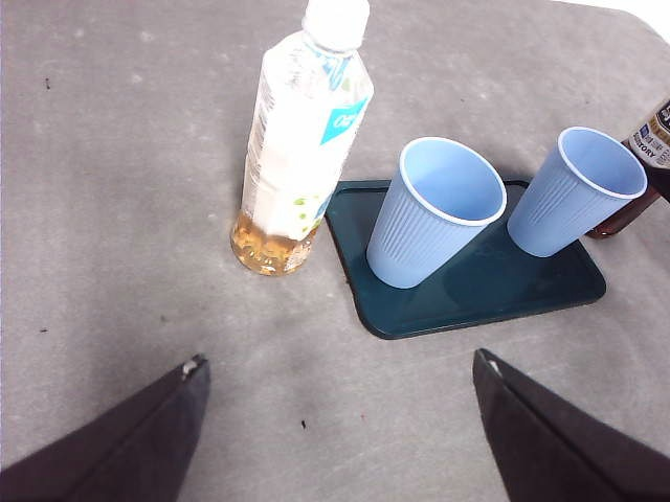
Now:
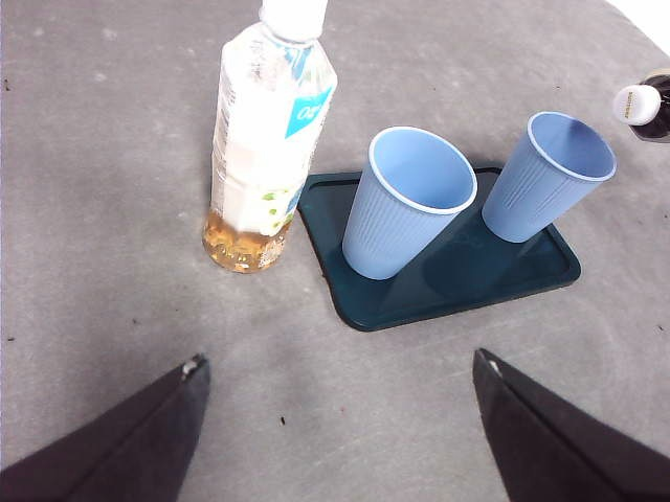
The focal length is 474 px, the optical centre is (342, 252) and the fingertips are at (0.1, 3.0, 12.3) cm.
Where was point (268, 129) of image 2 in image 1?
[303, 136]
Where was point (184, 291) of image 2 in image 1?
[211, 291]
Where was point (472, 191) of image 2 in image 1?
[501, 204]
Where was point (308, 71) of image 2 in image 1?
[346, 81]
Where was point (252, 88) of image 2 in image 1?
[291, 95]
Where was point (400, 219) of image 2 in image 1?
[427, 228]
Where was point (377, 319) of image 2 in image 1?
[399, 328]
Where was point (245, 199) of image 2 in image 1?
[276, 203]
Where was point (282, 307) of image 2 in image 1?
[306, 312]
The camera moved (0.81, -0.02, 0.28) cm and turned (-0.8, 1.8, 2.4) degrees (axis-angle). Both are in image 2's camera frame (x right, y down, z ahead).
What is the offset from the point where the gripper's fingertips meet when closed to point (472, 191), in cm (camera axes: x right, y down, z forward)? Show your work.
Same point in image 1: (501, 204)
Lens distortion: small, but there's too little parallax to triangulate reliably
Depth by eye ≈ 33.0 cm
Right of the camera = (x - centre x) * depth / focal length = (472 - 342) * 33.0 / 474 = 9.1 cm
Down from the camera = (y - centre y) * depth / focal length = (191 - 252) * 33.0 / 474 = -4.2 cm
From the fingertips = (right, down, depth) - fingertips = (9.1, -4.2, 33.0) - (0.1, 3.0, 12.3) = (9.0, -7.2, 20.7) cm
Between the fingers? no
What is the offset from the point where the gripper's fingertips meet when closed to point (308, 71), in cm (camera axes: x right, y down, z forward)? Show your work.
Same point in image 1: (346, 81)
Lens distortion: small
Without the rotation = (346, 81) rotated by (0.8, -1.8, -2.4) degrees = (324, 74)
Parallax in x = 324 - 308 = 16 px
Pixels from centre = 324 - 342 = -18 px
Depth = (focal length * move right - pixels from centre * move ahead) / parallax = (474 * 0.81 - (-18) * 0.28) / 16 = (383.94 - (-5.04)) / 16 = 388.98 / 16 = 24.3 cm
Right of the camera = (x - centre x) * depth / focal length = (308 - 342) * 24.3 / 474 = -1.7 cm
Down from the camera = (y - centre y) * depth / focal length = (71 - 252) * 24.3 / 474 = -9.3 cm
From the fingertips = (right, down, depth) - fingertips = (-1.7, -9.3, 24.3) - (0.1, 3.0, 12.3) = (-1.8, -12.3, 12.0) cm
Between the fingers? no
